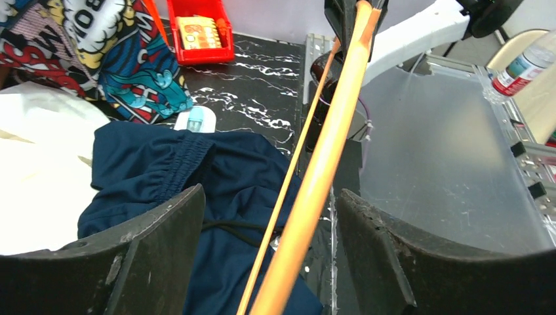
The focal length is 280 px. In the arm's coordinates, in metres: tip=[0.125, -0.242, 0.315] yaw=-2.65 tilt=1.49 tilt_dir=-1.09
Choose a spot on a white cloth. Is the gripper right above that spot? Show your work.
White cloth: at (51, 121)
Spot straight below the gripper: (233, 289)
Error right in the image: about -0.292 m
Error up in the image: about 0.214 m
Image right, in the arm's axes = (cos(yaw), sin(yaw)) = (cos(-2.65), sin(-2.65)) = (-0.882, -0.472)
Image up, in the arm's axes = (-sin(yaw), cos(yaw)) = (0.472, -0.882)
Move = error right * image right + error up * image up = -0.292 * (-0.882, -0.472) + 0.214 * (0.472, -0.882) = (0.359, -0.051) m
New position = tip + move = (0.125, -0.242) + (0.359, -0.051) = (0.484, -0.293) m
Distance to move = sqrt(0.359^2 + (-0.051)^2) = 0.363 m
Lined up (within 0.02 m)? 0.363 >= 0.02, so no
